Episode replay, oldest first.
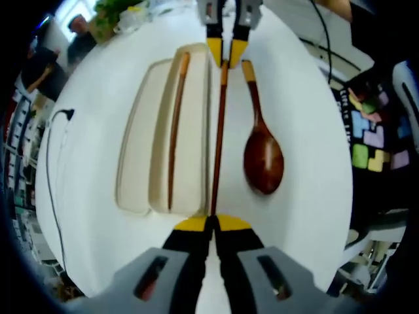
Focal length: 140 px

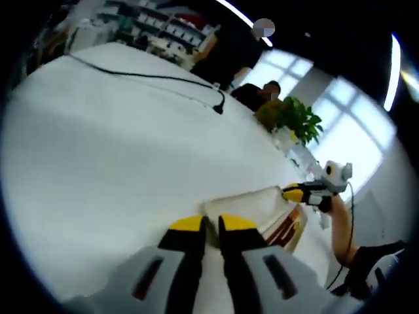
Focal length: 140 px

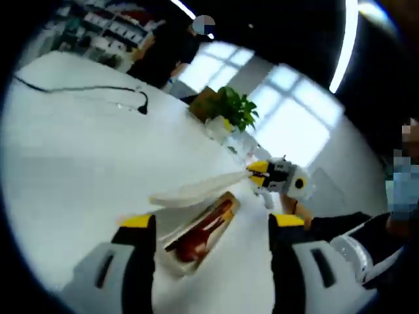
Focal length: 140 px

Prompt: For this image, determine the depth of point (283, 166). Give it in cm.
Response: 29.4 centimeters.

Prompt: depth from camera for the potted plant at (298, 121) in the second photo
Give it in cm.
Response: Approximately 78.1 centimeters.

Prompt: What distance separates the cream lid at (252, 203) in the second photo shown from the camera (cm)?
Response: It's 19.2 centimeters away.

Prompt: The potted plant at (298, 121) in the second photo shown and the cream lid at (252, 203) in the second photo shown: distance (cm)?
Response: Close to 83.9 centimeters.

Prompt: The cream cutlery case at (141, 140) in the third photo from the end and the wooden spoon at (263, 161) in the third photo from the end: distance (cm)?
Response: That's roughly 14.0 centimeters.

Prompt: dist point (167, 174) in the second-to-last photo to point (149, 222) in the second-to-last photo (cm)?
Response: Estimated: 5.7 centimeters.

